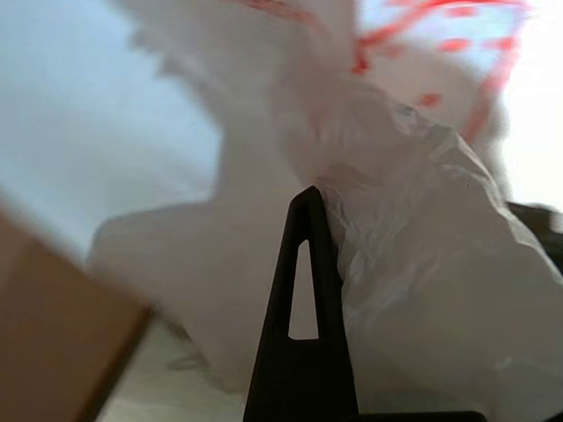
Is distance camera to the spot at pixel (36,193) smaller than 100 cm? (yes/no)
Yes
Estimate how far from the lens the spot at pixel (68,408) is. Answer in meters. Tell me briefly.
The estimated depth of the spot at pixel (68,408) from the camera is 0.40 m.
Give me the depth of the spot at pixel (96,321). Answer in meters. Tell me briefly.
The spot at pixel (96,321) is at a depth of 0.46 m.
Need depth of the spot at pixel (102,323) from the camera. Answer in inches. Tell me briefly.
The spot at pixel (102,323) appears at a camera distance of 19 in.
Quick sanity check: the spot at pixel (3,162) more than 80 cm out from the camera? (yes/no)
No
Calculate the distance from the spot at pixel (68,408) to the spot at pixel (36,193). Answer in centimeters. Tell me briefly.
Between the spot at pixel (68,408) and the spot at pixel (36,193), the distance is 20 cm.
